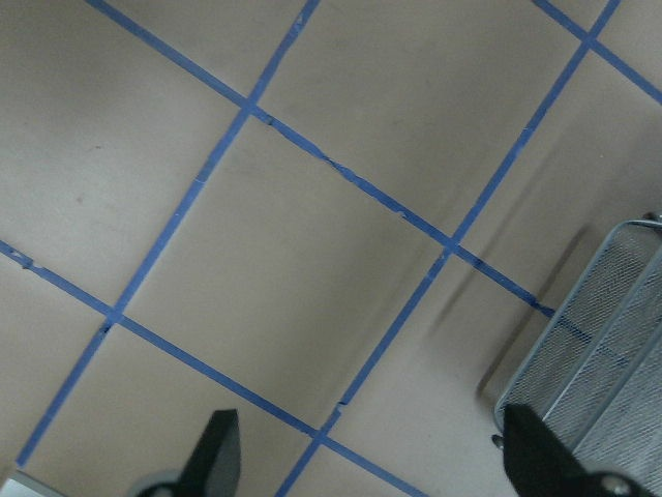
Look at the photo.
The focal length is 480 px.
- Pixel (314, 199) and pixel (194, 118): distance, in m?
= 0.135
- Pixel (630, 264) and pixel (645, 254): distance, in m?
= 0.017
- Pixel (188, 171) and pixel (525, 229): distance, in m?
= 0.336
- How much distance separates the camera from pixel (314, 199), in m?
= 0.467
